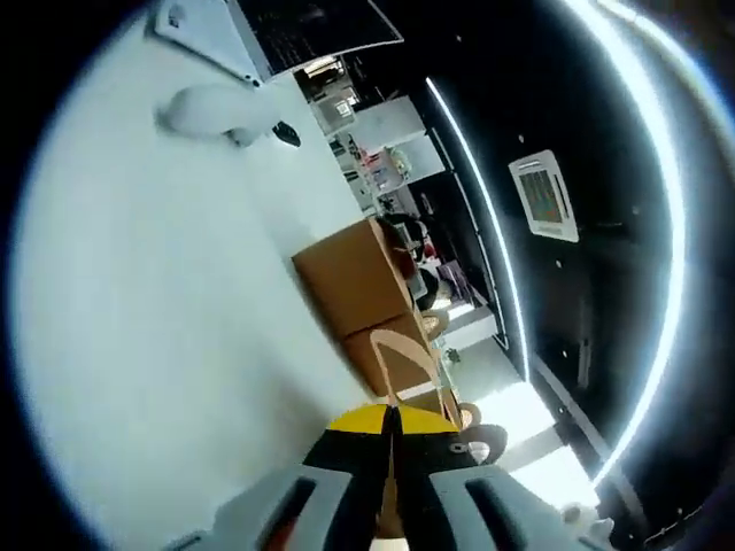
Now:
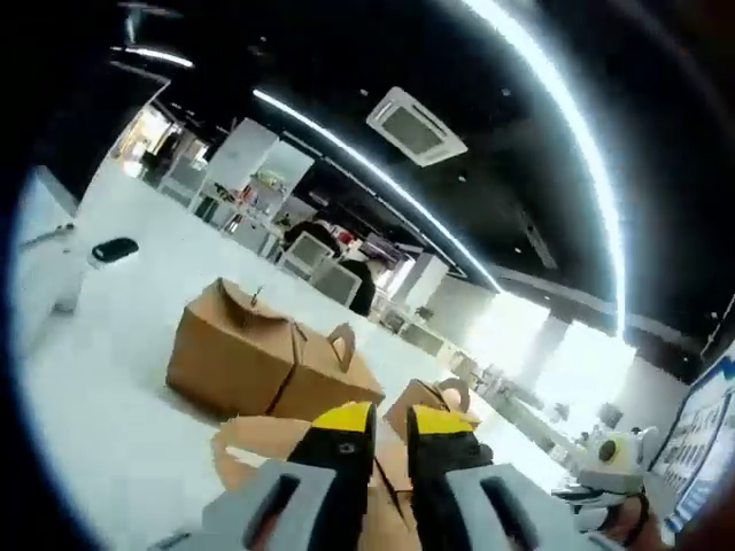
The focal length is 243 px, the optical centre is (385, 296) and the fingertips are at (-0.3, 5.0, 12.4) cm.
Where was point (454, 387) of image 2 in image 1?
[468, 410]
